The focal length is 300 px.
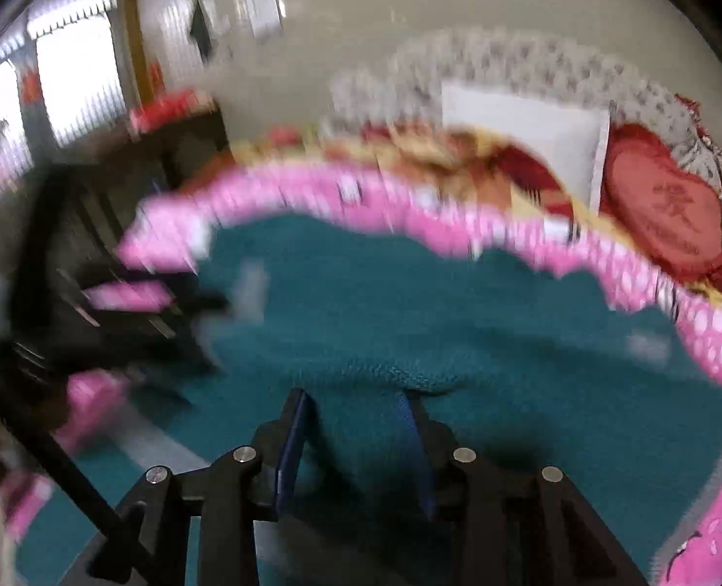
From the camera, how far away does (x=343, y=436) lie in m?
0.118

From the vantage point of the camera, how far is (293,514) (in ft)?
0.349

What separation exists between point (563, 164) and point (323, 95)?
103.4 cm

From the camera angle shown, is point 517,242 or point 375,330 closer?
point 375,330

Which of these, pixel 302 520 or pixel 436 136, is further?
pixel 436 136

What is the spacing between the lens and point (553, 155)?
468 millimetres

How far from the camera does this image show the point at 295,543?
0.096 m

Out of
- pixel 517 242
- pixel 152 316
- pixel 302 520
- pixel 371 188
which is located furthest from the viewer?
pixel 371 188

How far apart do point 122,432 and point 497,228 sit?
0.414 metres

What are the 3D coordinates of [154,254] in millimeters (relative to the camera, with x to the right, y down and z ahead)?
(-252, -53, 305)

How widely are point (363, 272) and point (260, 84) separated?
1.529m

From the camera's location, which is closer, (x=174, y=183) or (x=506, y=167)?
(x=506, y=167)

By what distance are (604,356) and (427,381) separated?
0.101 meters

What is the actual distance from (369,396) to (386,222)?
0.853 ft

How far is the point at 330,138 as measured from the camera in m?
0.850

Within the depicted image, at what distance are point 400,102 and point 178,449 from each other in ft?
2.746

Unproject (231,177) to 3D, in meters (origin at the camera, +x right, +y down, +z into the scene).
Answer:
(-0.231, -0.214, 0.482)

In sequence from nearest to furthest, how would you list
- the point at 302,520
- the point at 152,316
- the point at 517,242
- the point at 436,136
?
the point at 302,520
the point at 152,316
the point at 517,242
the point at 436,136

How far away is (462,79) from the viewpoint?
1.901 ft

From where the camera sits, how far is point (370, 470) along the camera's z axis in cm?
11.1

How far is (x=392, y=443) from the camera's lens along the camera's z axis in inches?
4.45

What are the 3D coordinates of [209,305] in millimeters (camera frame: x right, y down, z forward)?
(-97, 7, 175)

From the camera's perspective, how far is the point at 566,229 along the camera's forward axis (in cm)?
28.9
